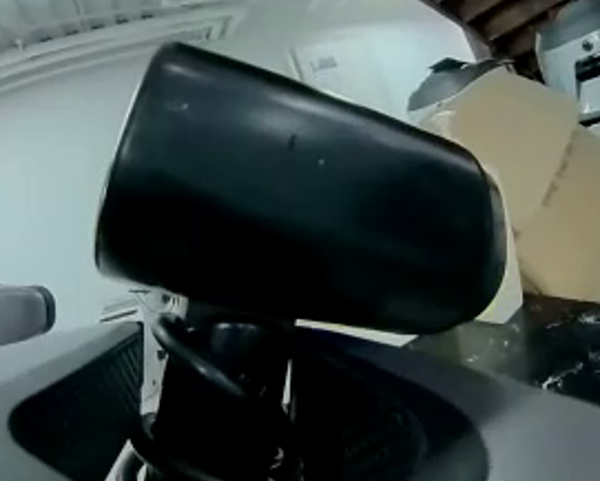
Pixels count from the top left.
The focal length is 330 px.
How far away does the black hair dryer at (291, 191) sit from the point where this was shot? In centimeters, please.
7 centimeters
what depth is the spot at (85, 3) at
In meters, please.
1.82 meters
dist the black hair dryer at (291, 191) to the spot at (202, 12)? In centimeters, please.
290 centimeters
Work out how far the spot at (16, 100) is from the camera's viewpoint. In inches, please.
78 inches
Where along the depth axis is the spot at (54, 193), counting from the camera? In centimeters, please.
219 centimeters
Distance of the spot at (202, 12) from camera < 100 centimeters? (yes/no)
no
